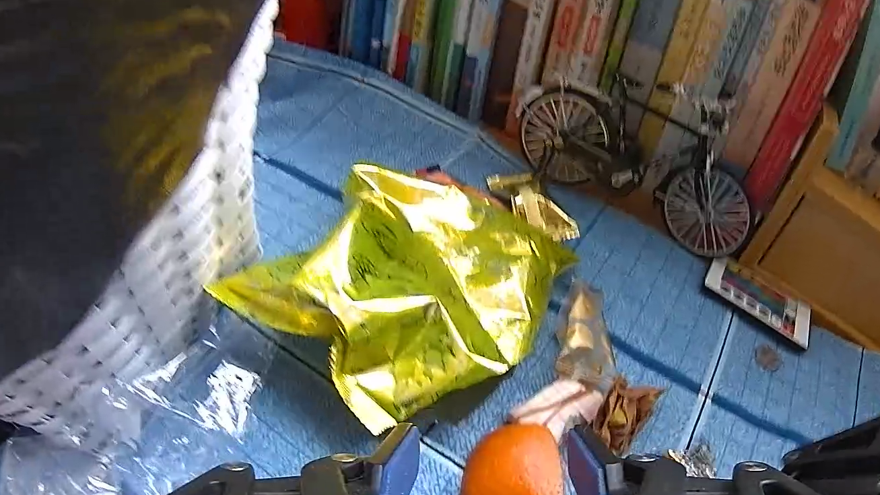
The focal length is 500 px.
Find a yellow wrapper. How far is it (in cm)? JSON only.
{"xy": [434, 282], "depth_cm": 23.4}
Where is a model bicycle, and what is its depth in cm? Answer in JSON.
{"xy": [573, 130], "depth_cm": 31.8}
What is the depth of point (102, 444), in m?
0.16
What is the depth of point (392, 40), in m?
0.34
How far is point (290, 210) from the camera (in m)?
0.29
